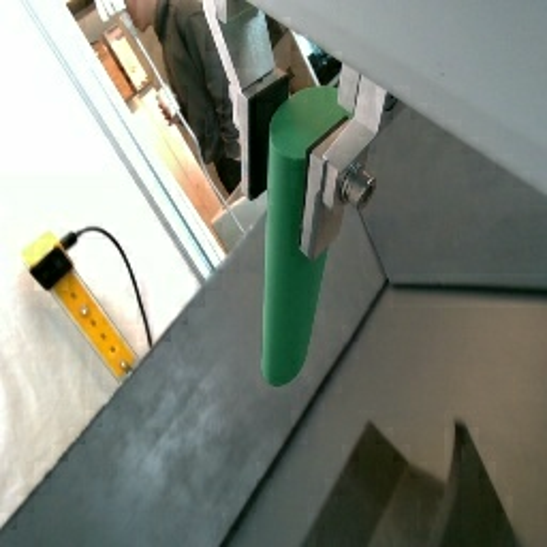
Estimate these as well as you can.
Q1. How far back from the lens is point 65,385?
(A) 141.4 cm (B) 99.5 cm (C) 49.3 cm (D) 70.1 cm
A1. (C) 49.3 cm

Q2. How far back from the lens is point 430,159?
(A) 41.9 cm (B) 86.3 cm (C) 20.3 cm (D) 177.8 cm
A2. (A) 41.9 cm

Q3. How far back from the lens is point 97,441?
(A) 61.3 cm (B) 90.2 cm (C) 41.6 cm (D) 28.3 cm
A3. (C) 41.6 cm

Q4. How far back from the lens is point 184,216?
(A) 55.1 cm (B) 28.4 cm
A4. (A) 55.1 cm

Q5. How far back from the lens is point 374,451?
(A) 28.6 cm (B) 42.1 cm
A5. (A) 28.6 cm

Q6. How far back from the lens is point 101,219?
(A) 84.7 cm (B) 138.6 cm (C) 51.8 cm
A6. (C) 51.8 cm

